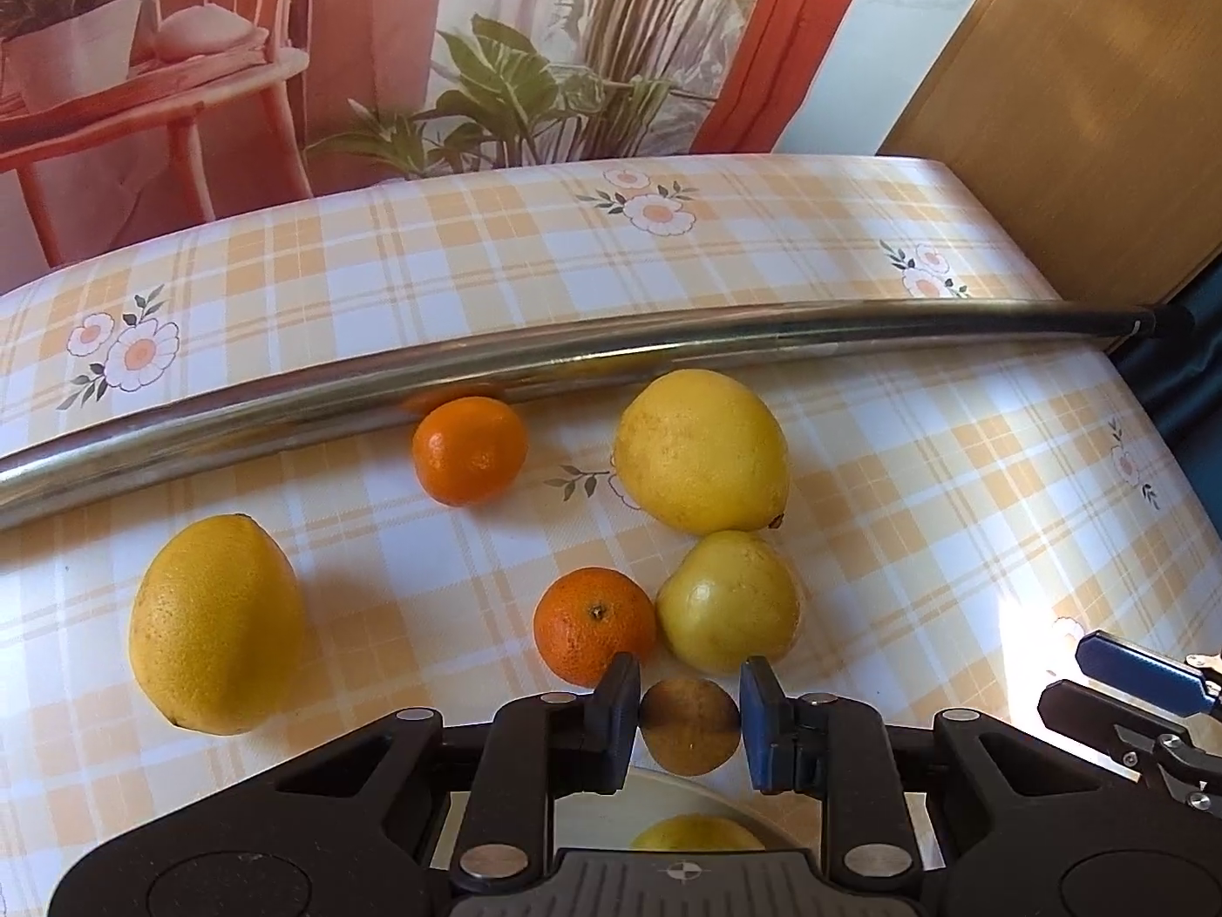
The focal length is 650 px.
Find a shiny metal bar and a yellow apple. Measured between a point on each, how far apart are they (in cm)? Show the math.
Shiny metal bar: pixel (611, 362), depth: about 24.1 cm
Yellow apple: pixel (729, 601), depth: about 19.2 cm
Difference across the image: about 9.3 cm
Depth difference = 24.1 - 19.2 = 4.9 cm
Distance = sqrt(difference across the image^2 + depth difference^2) = sqrt(9.3^2 + 4.9^2) = 10.5 cm
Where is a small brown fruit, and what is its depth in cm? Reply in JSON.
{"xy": [689, 732], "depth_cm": 14.0}
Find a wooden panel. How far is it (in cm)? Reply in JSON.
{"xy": [1151, 100], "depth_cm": 34.9}
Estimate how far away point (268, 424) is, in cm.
18.6
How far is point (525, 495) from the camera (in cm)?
23.0
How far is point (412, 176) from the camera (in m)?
0.538
